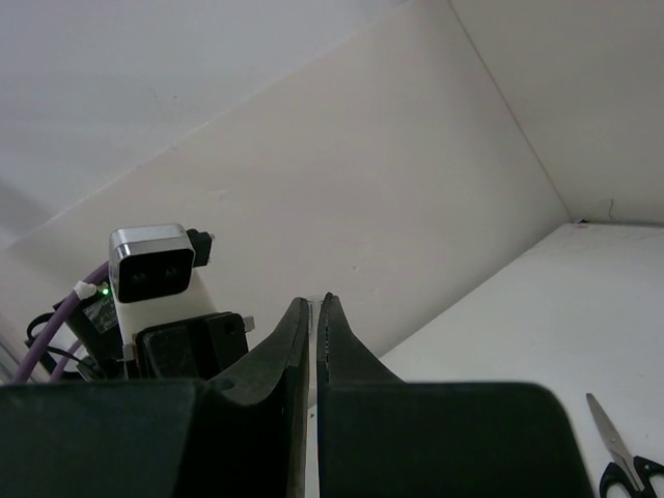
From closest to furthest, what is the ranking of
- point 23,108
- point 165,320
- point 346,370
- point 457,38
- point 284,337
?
point 346,370 < point 284,337 < point 165,320 < point 23,108 < point 457,38

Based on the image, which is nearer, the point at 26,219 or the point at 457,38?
the point at 26,219

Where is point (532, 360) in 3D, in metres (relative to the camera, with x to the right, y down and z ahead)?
(0.271, 0.148, 0.555)

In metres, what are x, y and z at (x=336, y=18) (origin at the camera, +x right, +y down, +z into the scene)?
(0.005, -0.452, 0.786)

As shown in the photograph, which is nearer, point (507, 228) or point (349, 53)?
point (349, 53)

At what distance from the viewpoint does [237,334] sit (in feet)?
0.821

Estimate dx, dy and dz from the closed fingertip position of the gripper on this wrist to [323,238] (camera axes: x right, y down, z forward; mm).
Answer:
(-16, -46, 652)

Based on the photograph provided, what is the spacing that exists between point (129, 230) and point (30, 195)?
643 mm

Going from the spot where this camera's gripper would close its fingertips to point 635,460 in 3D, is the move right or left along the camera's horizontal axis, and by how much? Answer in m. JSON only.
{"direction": "right", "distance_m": 0.275}

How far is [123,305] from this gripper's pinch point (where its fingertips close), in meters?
0.150

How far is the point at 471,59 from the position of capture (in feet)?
2.711

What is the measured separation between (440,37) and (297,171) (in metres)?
0.395

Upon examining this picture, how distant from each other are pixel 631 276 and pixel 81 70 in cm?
95.9

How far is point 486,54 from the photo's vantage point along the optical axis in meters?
0.811

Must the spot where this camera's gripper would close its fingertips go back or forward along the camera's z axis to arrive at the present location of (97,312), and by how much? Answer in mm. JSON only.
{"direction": "forward", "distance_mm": 134}

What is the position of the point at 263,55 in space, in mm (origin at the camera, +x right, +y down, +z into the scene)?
(-134, -370, 767)

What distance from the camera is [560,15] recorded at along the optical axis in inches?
24.44

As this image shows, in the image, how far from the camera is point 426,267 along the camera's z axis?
33.06 inches

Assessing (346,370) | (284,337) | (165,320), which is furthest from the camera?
(165,320)

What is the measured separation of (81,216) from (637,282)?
89.8cm

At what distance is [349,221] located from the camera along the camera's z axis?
80.7cm

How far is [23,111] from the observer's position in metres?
0.707

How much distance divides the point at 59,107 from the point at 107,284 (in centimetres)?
61.1

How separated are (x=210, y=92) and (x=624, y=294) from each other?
0.750 m

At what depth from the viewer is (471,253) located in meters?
0.854

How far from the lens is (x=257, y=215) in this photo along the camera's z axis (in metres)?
0.777

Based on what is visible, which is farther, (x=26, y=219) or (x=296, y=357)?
(x=26, y=219)
